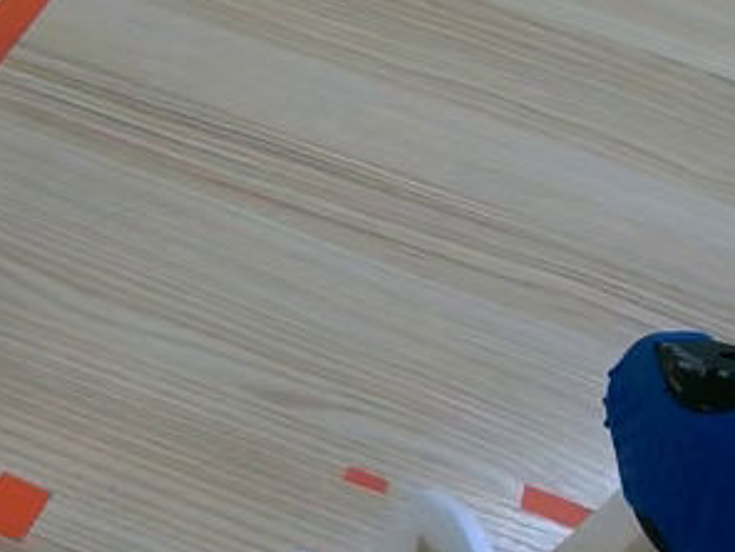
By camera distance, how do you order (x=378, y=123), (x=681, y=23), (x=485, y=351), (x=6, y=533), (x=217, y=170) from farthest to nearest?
(x=681, y=23), (x=378, y=123), (x=217, y=170), (x=485, y=351), (x=6, y=533)

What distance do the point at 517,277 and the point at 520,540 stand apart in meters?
0.110

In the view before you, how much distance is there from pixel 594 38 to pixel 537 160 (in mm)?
88

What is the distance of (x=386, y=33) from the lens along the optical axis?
46.4 centimetres

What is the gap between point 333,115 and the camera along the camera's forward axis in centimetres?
43.1

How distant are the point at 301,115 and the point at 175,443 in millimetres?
163

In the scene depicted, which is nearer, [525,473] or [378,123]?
[525,473]

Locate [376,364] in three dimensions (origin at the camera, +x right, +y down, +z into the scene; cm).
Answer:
(0.3, 3.3, 36.5)

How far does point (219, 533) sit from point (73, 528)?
49 millimetres

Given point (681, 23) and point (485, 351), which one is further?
point (681, 23)

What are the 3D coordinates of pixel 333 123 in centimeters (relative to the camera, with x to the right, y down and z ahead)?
(-1.5, -6.6, 42.9)

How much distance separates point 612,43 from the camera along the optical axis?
48.4cm

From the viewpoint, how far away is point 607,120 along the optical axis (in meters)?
0.454

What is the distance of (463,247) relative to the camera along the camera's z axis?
402 millimetres

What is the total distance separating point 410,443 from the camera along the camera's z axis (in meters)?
0.350

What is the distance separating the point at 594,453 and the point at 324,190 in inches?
5.93

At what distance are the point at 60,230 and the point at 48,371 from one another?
0.206 ft

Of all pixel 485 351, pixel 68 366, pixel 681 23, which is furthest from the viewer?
pixel 681 23

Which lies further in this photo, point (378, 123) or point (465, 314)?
point (378, 123)

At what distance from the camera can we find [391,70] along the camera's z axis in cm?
45.1

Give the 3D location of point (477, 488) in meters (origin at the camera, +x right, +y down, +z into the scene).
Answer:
(0.039, 0.075, 0.344)

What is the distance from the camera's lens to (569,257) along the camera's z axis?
40.8cm

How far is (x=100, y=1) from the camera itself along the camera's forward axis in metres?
0.448
